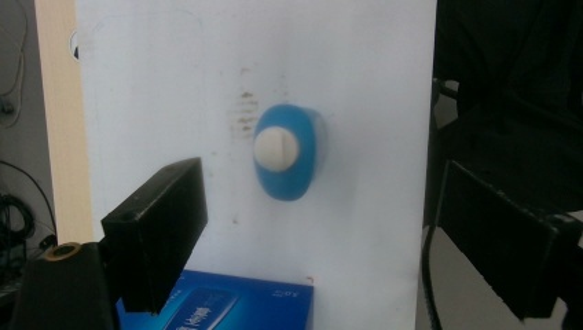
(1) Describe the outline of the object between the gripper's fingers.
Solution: Roughly oval
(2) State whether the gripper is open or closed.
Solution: The gripper is open, with its two black fingers spread apart.
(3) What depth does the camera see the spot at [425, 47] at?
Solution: about 0.364 m
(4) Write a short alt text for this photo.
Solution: A robot gripper is above a pale surface holding a blue object with a white round part, with a blue printed box nearby.
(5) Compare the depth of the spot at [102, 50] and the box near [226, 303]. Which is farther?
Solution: the spot at [102, 50]
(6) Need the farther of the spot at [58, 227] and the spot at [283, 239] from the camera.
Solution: the spot at [58, 227]
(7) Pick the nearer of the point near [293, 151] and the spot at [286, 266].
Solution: the point near [293, 151]
